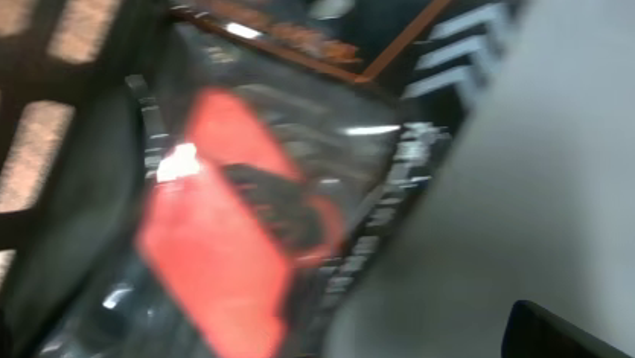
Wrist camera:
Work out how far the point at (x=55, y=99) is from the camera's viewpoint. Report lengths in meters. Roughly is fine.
0.11
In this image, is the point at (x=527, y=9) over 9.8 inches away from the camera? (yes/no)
no
